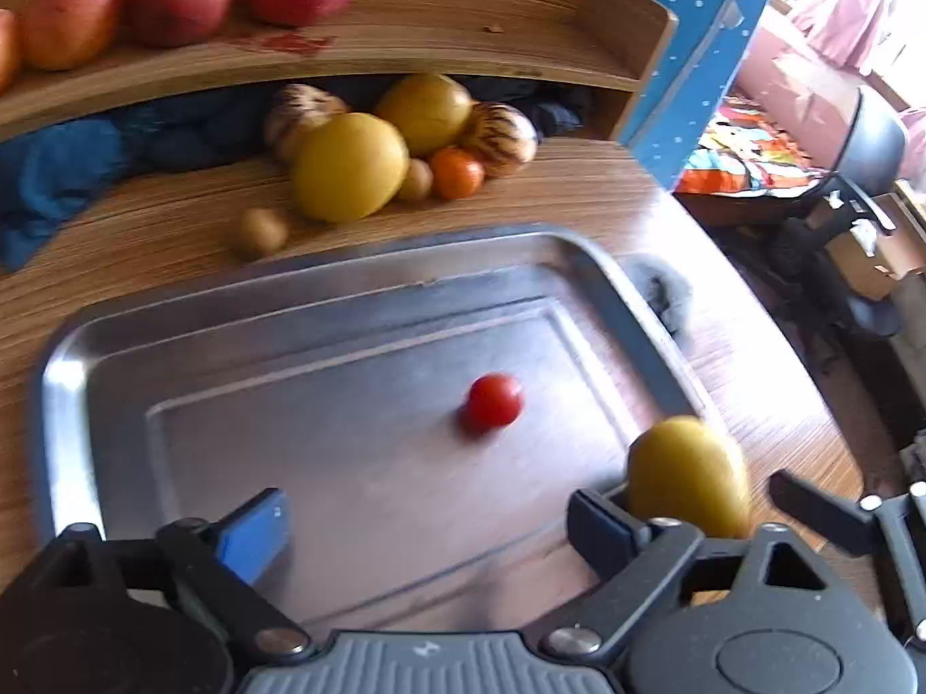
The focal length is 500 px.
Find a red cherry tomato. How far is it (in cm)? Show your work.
Position in the image: (496, 398)
Opposite edges: (466, 401), (523, 401)
Apparent size = 523 - 466 = 57 px
Real size ≈ 2.4 cm
Depth = focal length · real size / apparent size = 500 · 2.4 / 57 = 21.1 cm
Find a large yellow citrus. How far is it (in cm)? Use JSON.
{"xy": [350, 164], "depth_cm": 23.0}
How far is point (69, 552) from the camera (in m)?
0.08
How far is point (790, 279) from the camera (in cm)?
136.2
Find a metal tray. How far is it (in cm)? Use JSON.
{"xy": [320, 377], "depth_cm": 21.1}
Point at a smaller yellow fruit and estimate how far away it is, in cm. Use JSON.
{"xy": [417, 182], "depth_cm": 26.8}
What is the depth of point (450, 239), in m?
0.25
